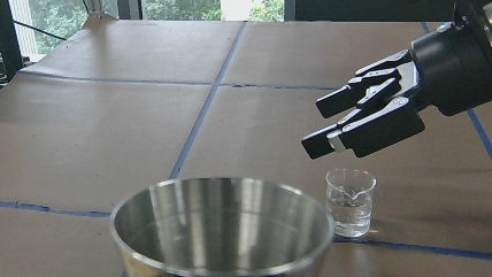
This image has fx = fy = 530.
From this photo, how wide is the cup seen at <351, 187>? Report lengths in centimetres. Round it.
=> 5cm.
What is the longest dimension of the cup seen at <351, 187>? Report lengths in centimetres. Round it.
=> 7cm.
